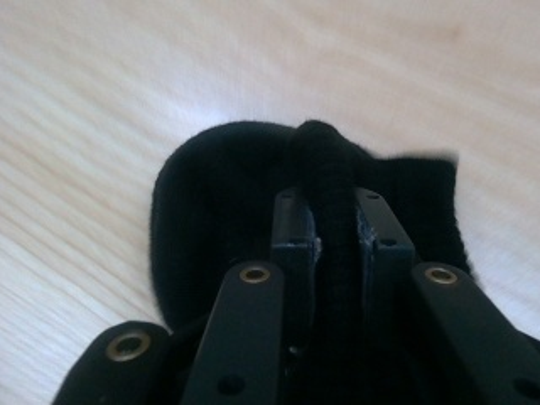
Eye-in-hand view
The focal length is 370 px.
pixel (x=296, y=125) range from camera ... 13.6 centimeters
pixel (x=491, y=78) distance from lens ... 14.7 centimeters
pixel (x=12, y=90) depth from viewpoint ... 14.5 centimeters
